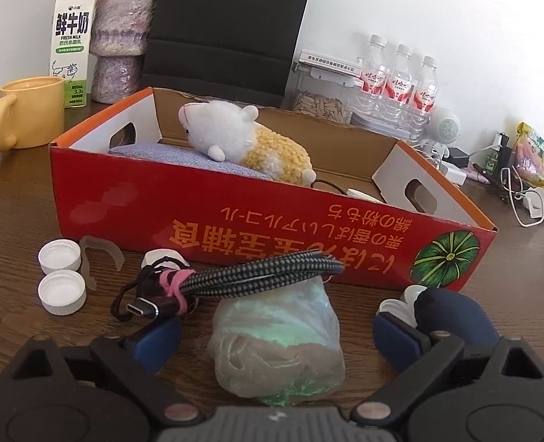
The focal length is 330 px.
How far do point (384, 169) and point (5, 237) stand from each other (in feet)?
1.386

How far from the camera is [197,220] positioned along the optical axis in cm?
19.8

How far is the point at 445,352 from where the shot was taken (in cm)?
7.8

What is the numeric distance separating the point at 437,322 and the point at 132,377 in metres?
0.162

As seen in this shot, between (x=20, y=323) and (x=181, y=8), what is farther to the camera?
(x=181, y=8)

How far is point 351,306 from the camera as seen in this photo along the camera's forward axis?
21.5cm

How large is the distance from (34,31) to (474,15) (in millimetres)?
1007

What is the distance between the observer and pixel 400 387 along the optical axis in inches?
2.57

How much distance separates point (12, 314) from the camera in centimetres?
13.9

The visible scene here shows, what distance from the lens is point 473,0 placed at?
20.39 inches

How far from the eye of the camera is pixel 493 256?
34.2 cm

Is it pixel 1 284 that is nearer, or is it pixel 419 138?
pixel 1 284

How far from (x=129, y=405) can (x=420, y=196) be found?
1.115 ft

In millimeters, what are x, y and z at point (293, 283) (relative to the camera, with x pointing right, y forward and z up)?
(9, 135, -26)

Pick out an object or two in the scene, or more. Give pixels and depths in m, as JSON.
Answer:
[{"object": "yellow mug", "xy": [27, 113], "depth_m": 0.296}, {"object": "black bag", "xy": [232, 20], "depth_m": 0.474}, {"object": "vase", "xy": [122, 40], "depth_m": 0.466}, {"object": "milk carton", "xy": [71, 45], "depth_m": 0.421}]

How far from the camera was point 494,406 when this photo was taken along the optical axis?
4.9cm

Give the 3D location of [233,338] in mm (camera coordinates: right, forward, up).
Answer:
(-15, 118, -44)
